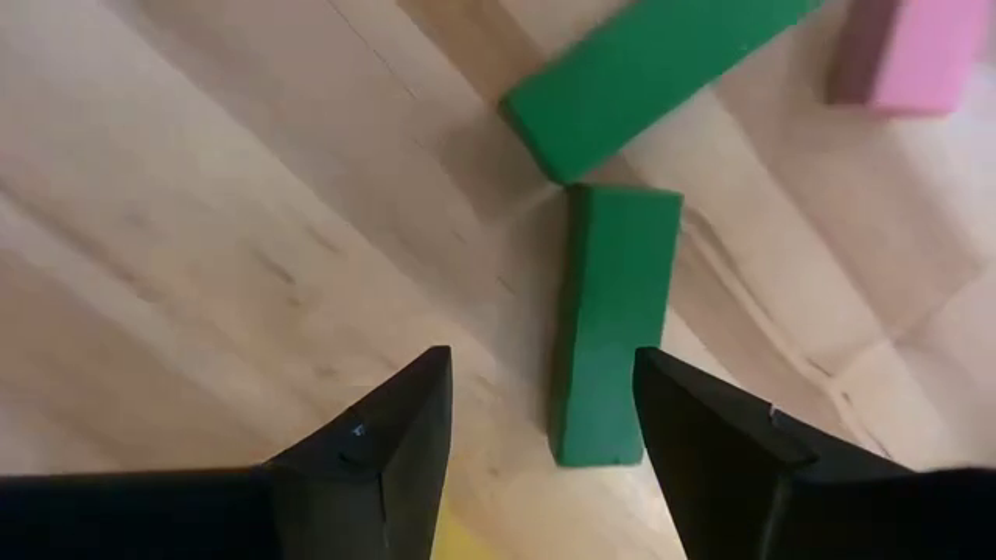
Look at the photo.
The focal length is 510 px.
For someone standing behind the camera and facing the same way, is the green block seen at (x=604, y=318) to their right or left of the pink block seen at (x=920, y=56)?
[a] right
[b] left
[b]
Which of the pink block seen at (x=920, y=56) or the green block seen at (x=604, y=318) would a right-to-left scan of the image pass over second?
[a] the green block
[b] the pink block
[a]
